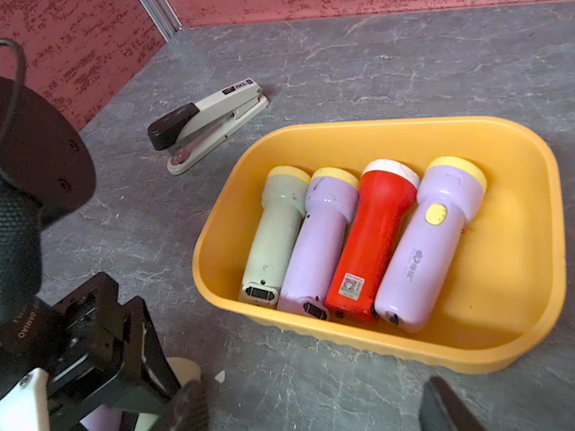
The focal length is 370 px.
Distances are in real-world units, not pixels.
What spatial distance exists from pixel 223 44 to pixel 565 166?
554 mm

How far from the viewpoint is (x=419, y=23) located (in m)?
0.464

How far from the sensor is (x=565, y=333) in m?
0.228

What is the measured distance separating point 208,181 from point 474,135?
29.7 cm

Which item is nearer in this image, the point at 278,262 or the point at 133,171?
the point at 278,262

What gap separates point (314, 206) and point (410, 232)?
8.1 cm

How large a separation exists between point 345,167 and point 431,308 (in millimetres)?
147

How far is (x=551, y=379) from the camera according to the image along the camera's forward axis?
0.219 m

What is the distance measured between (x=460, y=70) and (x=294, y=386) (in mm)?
337

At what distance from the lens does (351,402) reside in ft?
0.843

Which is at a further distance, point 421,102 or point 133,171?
point 133,171

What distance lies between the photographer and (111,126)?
0.632 metres

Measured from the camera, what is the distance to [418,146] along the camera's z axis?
0.294m

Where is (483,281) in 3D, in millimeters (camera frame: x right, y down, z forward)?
(140, 43, 262)

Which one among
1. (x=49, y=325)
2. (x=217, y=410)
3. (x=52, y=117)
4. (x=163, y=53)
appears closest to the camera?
(x=52, y=117)

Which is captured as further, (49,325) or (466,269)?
(466,269)

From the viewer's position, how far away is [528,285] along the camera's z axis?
245 mm

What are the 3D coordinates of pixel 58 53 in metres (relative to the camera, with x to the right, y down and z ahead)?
(-0.406, -0.272, 0.674)

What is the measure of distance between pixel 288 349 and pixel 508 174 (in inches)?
8.16

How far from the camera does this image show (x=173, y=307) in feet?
1.196

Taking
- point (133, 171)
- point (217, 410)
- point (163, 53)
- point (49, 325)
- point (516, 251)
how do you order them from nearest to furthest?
point (49, 325)
point (516, 251)
point (217, 410)
point (133, 171)
point (163, 53)

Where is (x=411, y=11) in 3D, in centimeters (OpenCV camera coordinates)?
(17.9, -27.4, 51.2)

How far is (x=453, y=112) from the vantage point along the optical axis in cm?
35.9
